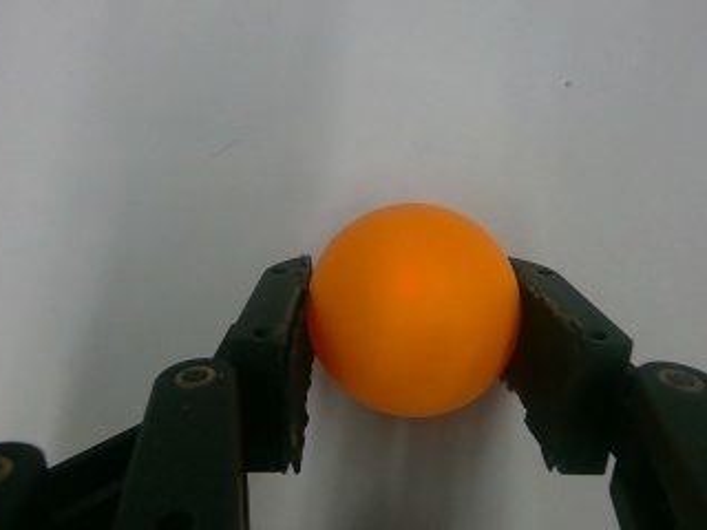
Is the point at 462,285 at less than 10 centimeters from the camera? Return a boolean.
True
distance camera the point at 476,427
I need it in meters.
Its depth is about 0.114 meters.
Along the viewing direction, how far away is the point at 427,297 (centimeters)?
Roughly 6.9 centimeters.
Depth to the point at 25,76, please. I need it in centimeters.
Looks like 14.4 centimeters.
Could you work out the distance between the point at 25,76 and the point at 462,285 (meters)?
0.148 meters
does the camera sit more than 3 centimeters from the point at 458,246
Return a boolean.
True
